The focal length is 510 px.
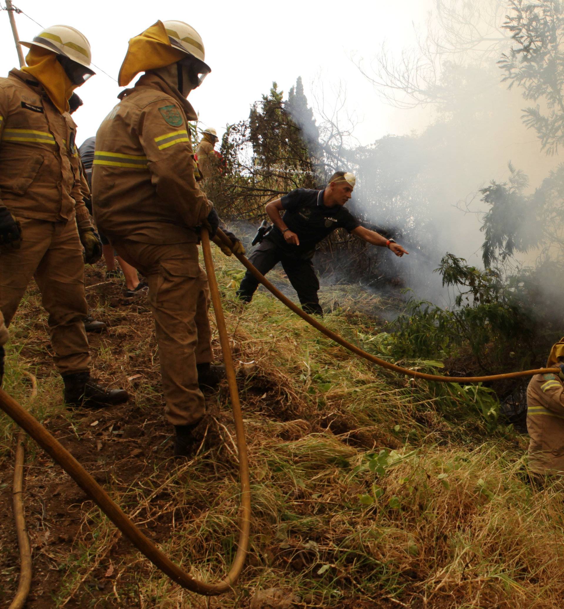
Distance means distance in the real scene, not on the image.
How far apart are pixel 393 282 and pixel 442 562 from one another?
6106mm

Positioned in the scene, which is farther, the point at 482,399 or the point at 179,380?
the point at 482,399

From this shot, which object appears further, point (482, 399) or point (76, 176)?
point (482, 399)

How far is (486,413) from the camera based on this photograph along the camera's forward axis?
4.13 m

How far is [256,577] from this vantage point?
1.91 m

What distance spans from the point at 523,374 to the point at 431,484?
53.5 inches

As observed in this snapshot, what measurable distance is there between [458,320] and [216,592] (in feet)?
14.1

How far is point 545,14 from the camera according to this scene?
17.3 ft

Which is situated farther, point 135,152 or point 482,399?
point 482,399

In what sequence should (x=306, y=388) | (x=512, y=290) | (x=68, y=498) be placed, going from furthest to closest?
(x=512, y=290), (x=306, y=388), (x=68, y=498)

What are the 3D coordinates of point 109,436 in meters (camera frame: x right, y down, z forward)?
(-0.93, 0.71, 2.78)

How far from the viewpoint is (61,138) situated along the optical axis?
9.40ft

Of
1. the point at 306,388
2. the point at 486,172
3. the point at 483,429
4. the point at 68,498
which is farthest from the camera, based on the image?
the point at 486,172

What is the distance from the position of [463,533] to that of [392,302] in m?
5.26

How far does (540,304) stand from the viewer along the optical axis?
5.19 metres

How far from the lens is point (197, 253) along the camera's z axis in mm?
2592

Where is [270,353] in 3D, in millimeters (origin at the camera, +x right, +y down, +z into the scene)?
(-82, 344, 3604)

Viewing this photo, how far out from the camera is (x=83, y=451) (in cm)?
260

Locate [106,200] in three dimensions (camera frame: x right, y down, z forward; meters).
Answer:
(-0.83, -0.49, 2.41)

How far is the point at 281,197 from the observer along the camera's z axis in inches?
199

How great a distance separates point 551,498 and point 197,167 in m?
2.64

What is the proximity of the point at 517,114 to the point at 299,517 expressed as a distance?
6.30 m

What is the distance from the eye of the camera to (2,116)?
100 inches
